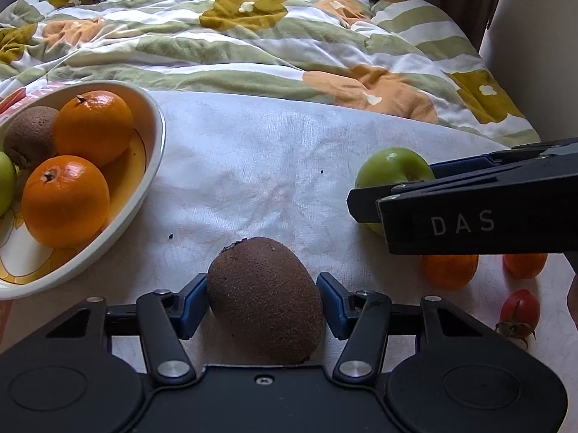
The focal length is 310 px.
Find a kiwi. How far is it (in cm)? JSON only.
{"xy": [263, 294], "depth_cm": 11.9}
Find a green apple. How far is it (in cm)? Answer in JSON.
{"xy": [392, 165], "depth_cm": 16.2}
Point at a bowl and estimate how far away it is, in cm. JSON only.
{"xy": [35, 267], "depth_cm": 15.9}
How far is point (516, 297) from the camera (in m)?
0.14
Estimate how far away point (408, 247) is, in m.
0.10
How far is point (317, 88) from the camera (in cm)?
55.4
